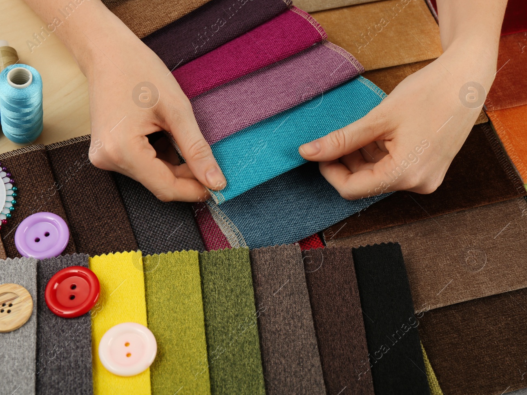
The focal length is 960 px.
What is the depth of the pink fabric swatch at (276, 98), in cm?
79.4
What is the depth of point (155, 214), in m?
0.775
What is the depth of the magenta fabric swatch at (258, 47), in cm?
81.1
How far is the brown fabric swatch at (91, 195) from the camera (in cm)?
76.8
